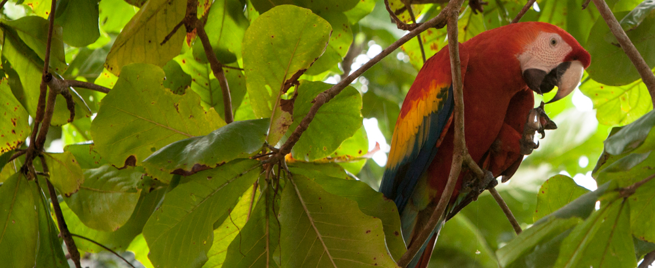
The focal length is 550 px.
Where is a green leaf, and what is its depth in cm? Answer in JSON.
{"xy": [146, 117], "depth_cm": 74.3}
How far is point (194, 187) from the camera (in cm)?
67.2
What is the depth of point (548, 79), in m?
0.91
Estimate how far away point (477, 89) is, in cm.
89.1
